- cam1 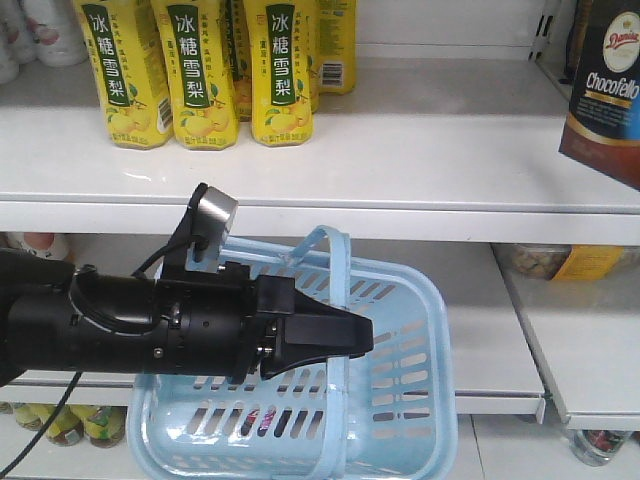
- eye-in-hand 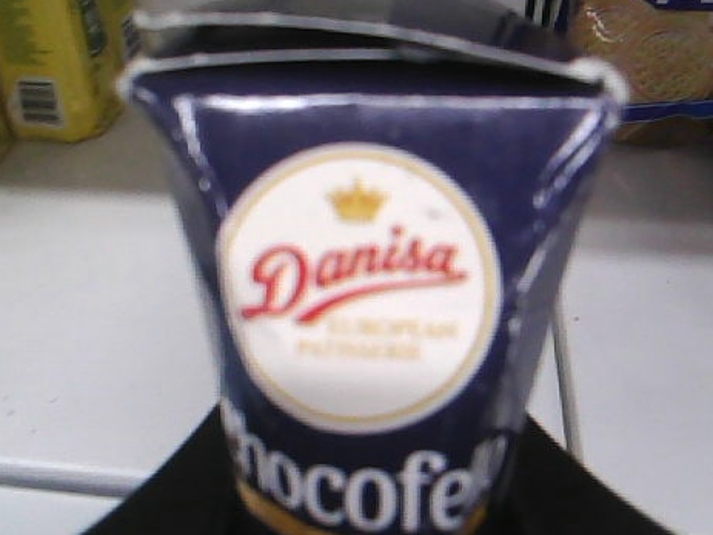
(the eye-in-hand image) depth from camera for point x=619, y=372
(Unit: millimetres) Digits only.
296
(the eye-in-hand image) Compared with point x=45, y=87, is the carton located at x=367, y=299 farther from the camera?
No.
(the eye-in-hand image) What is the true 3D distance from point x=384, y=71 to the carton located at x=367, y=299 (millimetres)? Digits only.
21
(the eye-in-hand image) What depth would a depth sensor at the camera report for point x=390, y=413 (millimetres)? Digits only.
69
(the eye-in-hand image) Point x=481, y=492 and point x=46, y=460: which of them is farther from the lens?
point x=46, y=460
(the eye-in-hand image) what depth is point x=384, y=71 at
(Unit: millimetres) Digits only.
69
